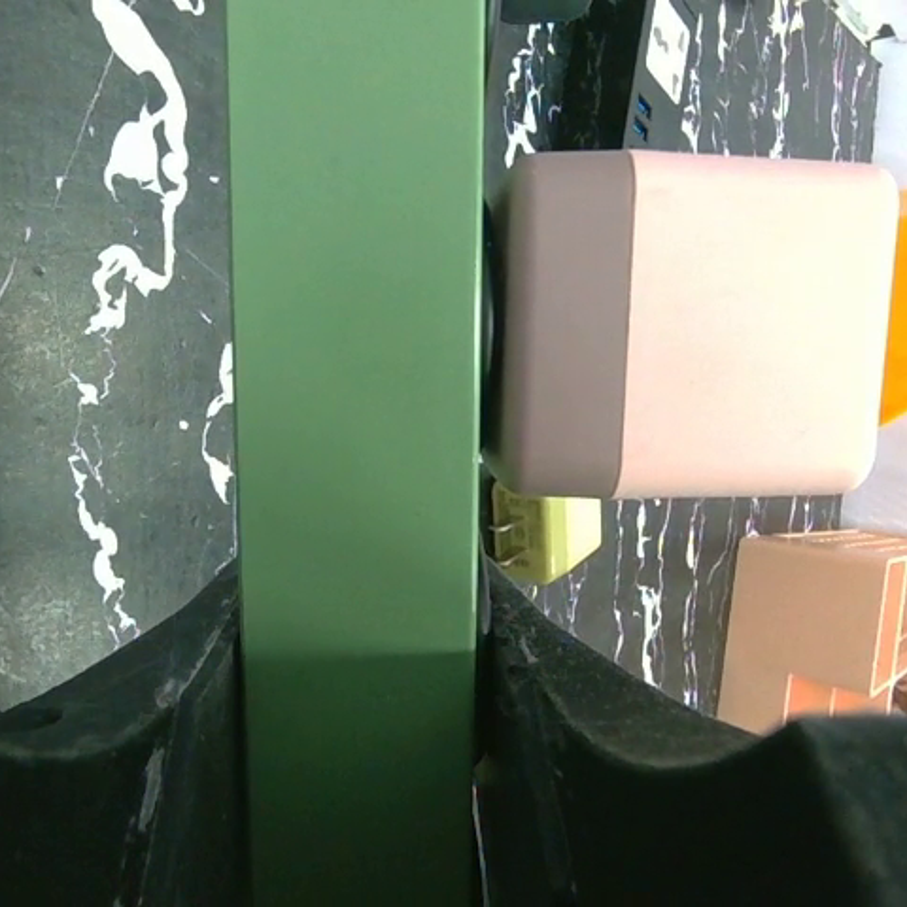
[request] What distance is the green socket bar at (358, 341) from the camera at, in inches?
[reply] 3.5 in
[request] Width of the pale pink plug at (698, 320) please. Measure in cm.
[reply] 4.7 cm
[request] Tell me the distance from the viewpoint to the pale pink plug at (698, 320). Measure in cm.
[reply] 9.7 cm
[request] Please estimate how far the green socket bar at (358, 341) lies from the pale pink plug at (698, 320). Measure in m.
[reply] 0.041 m
